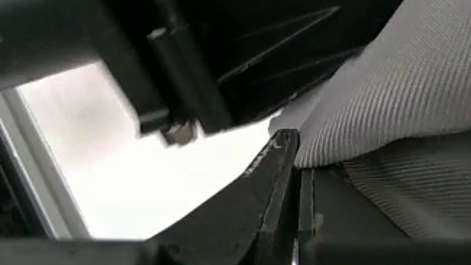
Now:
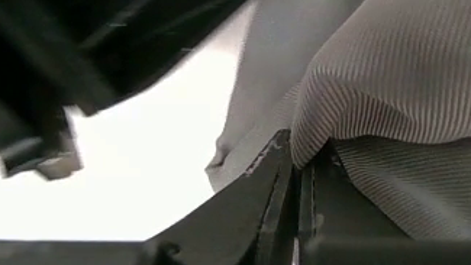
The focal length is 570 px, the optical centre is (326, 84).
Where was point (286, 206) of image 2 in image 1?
on the gripper
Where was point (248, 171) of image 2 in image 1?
on the gripper
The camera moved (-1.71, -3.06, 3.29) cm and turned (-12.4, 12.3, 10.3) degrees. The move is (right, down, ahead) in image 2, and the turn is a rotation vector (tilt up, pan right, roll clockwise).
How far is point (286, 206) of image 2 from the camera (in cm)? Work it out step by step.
Match in image 1: it moves with the camera, so can't triangulate
Estimated depth ≈ 10.4 cm
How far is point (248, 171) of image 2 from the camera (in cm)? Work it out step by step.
Match in image 1: it moves with the camera, so can't triangulate
Estimated depth ≈ 11.4 cm
